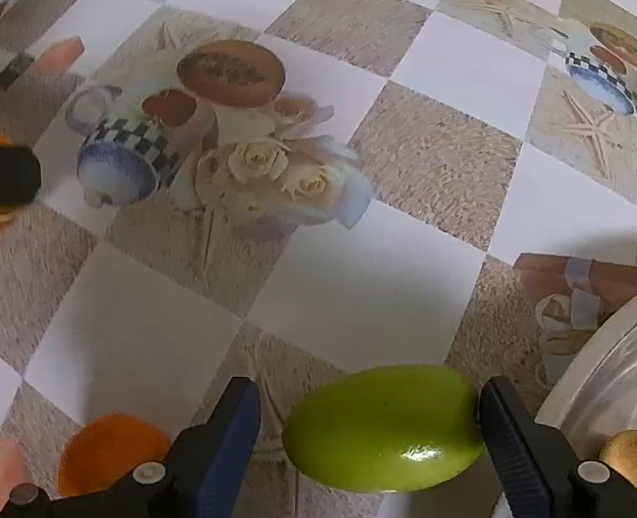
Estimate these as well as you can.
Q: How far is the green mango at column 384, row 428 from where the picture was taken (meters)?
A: 0.106 metres
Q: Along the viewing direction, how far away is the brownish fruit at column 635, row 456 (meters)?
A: 0.111 metres
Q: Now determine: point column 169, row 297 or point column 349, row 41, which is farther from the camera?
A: point column 349, row 41
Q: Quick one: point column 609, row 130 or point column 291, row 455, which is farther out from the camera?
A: point column 609, row 130
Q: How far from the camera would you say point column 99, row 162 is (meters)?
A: 0.171 metres
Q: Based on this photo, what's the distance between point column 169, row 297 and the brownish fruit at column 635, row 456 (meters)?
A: 0.170 metres
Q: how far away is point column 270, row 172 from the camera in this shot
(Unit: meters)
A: 0.169 metres
